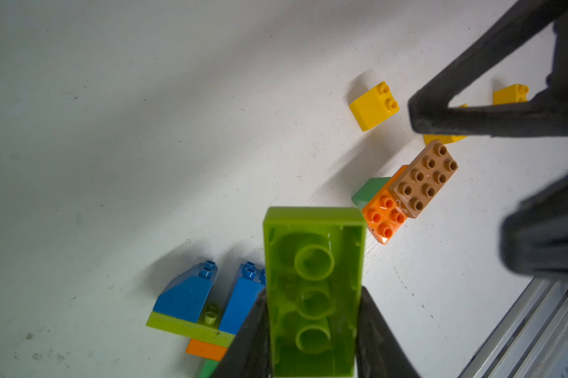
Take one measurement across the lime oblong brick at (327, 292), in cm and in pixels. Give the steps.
True span ≈ 3.2 cm
Endpoints: (267, 292), (360, 292)
Span in the image = 360 - 267 = 93 px
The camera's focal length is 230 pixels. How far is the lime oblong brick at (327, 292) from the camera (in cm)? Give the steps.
Distance = focal length × true span / span in the image = 230 × 3.2 / 93 = 7.9 cm
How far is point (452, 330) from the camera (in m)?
0.268
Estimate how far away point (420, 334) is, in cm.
25.6
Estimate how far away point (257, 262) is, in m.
0.215
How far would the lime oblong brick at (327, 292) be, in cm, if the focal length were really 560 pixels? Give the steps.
Distance = focal length × true span / span in the image = 560 × 3.2 / 93 = 19.3 cm
